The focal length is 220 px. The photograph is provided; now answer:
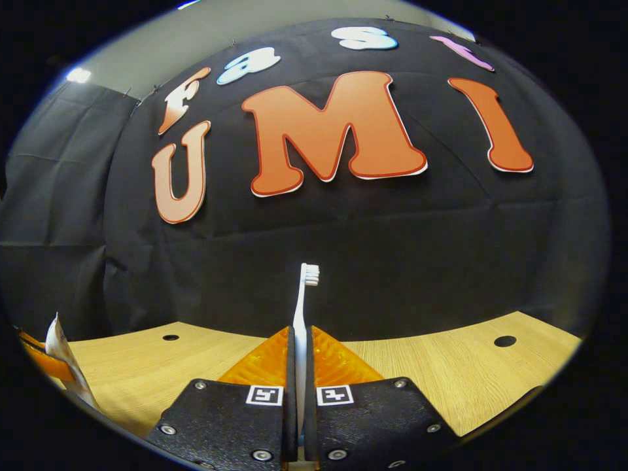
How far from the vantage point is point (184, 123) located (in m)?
0.454

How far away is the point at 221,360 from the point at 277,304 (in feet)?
0.660

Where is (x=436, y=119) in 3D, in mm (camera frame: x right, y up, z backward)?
(247, 258, -296)

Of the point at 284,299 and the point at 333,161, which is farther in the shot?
the point at 284,299

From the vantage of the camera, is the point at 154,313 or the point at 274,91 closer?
the point at 274,91

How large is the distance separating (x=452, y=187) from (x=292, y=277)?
379 millimetres

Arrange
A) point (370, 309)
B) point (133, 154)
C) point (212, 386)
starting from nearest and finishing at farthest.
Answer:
point (212, 386)
point (370, 309)
point (133, 154)

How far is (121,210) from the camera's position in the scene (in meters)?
0.463

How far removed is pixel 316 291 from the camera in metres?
0.418

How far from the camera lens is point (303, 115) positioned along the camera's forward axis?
1.172ft

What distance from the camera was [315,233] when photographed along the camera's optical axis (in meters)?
0.398

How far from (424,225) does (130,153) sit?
907 millimetres

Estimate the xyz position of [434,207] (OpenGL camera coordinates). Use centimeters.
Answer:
(22.0, 5.9, -33.2)

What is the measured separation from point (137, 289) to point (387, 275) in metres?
0.706

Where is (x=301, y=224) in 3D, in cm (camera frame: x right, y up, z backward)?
(-2.3, 2.4, -40.2)

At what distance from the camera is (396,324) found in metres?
0.383

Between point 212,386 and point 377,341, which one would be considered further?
point 377,341

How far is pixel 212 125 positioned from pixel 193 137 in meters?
0.072

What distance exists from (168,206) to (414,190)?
61.9cm

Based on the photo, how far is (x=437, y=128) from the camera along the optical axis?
300 millimetres

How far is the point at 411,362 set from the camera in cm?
28.5

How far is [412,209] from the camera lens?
34.4cm

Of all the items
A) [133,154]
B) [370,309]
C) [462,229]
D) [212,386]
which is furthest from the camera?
[133,154]
